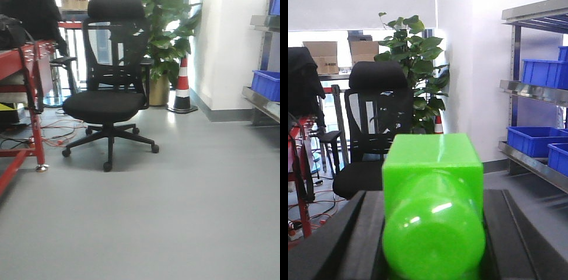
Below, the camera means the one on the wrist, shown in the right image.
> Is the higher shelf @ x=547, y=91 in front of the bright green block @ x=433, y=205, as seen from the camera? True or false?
false
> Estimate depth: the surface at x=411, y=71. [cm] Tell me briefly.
The depth of the surface at x=411, y=71 is 250.5 cm.
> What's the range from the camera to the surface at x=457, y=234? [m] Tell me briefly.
Measured from the camera, the surface at x=457, y=234 is 0.075 m away.
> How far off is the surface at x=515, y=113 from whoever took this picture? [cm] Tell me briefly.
The surface at x=515, y=113 appears at a camera distance of 241.4 cm.
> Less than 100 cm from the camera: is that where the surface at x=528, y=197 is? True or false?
false
